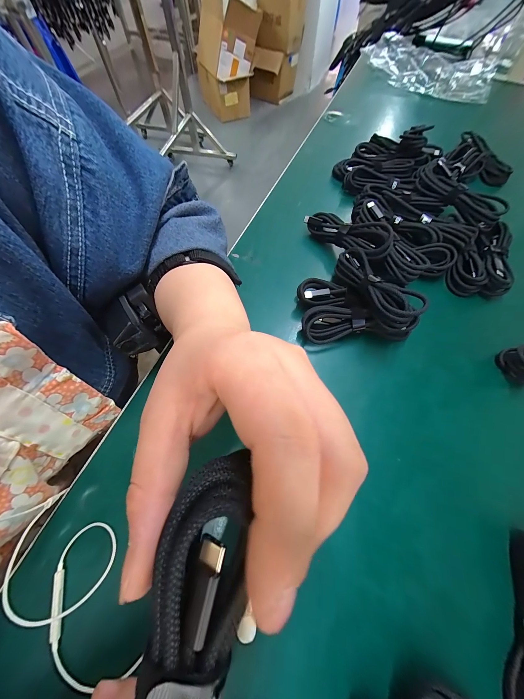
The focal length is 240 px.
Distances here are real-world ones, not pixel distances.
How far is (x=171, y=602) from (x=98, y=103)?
30.2cm

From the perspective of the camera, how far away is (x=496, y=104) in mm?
616

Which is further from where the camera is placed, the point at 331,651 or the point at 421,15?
the point at 421,15

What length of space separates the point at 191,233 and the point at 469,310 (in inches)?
12.58

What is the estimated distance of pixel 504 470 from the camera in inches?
8.48

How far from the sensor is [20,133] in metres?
0.118

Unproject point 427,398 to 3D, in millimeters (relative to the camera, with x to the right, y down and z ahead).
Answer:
(156, 46, 228)

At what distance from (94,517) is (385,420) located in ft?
0.821

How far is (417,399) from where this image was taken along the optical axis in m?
0.227

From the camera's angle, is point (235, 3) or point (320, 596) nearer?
point (320, 596)

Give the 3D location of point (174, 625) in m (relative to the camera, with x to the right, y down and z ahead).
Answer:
(-0.023, 0.073, 0.064)

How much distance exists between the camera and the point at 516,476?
0.214m

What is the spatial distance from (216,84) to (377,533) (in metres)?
2.675

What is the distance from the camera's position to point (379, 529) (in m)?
0.185

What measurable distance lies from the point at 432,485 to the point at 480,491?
43 millimetres

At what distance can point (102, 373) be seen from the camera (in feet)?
0.651

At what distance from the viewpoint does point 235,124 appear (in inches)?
79.48

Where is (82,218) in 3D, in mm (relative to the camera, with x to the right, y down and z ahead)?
(-120, -88, 162)

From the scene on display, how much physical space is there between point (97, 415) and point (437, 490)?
0.282 m

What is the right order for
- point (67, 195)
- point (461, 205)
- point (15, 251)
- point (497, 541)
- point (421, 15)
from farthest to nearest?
point (421, 15) > point (461, 205) > point (497, 541) > point (67, 195) > point (15, 251)

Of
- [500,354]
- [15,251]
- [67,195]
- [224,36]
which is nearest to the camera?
[15,251]

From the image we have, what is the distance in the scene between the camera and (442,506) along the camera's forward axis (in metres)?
0.194

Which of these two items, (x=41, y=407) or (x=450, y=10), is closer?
(x=41, y=407)
